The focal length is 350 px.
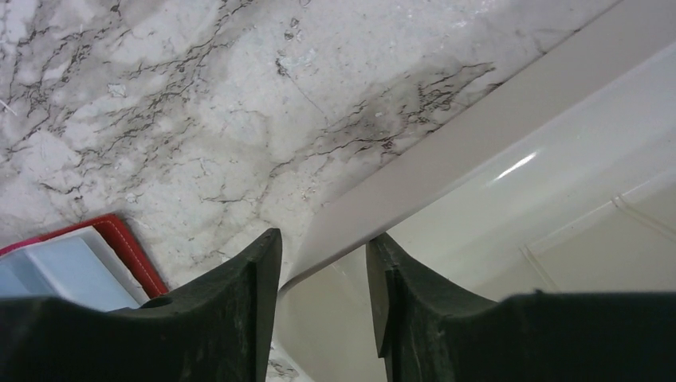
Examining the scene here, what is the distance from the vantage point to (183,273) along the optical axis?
24.3 cm

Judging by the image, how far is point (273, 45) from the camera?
18.2cm

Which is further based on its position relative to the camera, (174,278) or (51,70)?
(174,278)

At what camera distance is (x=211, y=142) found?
205mm

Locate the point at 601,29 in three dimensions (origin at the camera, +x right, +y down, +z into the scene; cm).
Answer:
(11.6, -7.3, 15.1)

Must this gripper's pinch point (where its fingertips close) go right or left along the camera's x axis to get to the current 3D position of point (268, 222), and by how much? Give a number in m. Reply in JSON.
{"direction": "left", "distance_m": 0.039}

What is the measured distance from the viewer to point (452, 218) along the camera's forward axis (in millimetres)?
203

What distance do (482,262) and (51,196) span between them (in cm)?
28.6

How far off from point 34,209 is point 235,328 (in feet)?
0.81

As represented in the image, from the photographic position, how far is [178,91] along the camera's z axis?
0.642ft

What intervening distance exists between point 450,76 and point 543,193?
0.08 meters

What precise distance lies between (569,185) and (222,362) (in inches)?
7.76

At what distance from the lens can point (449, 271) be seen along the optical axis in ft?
0.71

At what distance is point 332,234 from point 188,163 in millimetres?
110

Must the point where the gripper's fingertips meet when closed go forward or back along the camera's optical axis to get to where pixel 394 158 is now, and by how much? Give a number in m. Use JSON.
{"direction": "forward", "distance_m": 0.048}

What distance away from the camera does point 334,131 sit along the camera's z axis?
19.5 centimetres

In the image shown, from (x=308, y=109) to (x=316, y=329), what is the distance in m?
0.12

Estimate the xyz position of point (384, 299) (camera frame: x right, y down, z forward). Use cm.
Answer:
(1.2, 2.9, 9.5)

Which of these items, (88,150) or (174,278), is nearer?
(88,150)

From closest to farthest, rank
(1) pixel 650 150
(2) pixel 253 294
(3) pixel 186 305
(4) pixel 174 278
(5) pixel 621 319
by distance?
1. (5) pixel 621 319
2. (3) pixel 186 305
3. (2) pixel 253 294
4. (1) pixel 650 150
5. (4) pixel 174 278

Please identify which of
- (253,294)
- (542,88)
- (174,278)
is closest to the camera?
(253,294)

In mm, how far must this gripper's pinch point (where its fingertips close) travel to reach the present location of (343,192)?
63

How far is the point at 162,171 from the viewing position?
215mm

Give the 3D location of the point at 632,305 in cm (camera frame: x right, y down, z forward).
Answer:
(2.8, 1.1, 3.3)

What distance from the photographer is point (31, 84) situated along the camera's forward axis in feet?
0.67

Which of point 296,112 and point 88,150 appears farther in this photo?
point 88,150

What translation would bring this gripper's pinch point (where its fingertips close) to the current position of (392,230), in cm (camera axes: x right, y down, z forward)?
(3.8, 0.4, 6.1)
